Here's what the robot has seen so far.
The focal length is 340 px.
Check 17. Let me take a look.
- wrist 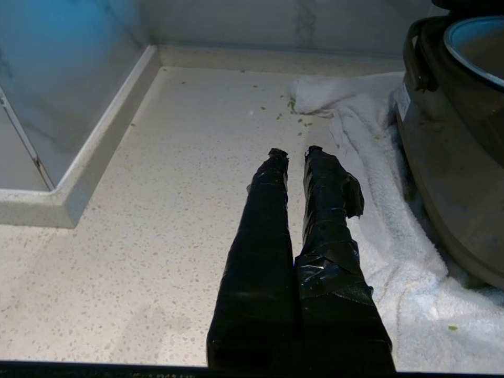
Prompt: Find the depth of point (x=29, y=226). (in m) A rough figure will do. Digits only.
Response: 0.37

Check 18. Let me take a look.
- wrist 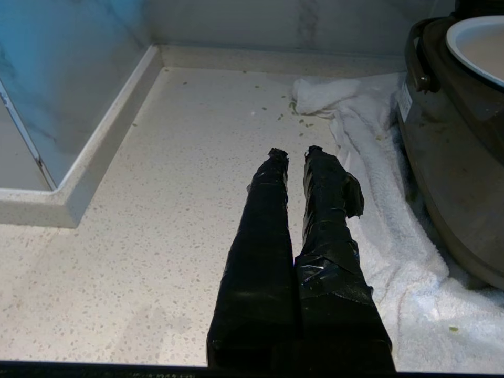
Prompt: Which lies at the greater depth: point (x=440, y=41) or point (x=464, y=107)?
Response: point (x=440, y=41)

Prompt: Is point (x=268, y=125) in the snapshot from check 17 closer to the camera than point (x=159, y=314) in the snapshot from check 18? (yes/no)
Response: No.

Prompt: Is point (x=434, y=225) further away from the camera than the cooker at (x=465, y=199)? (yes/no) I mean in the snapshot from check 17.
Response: Yes.

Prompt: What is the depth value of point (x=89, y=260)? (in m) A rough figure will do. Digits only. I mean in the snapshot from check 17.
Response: 0.35

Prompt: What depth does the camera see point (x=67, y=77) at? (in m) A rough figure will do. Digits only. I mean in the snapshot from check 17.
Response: 0.37

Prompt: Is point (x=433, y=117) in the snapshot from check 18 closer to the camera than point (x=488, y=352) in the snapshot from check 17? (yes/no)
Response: No.

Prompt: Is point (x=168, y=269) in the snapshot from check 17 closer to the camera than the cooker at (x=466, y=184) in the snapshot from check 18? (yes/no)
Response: No.

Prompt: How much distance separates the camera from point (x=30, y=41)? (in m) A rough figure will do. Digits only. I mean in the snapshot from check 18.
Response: 0.30

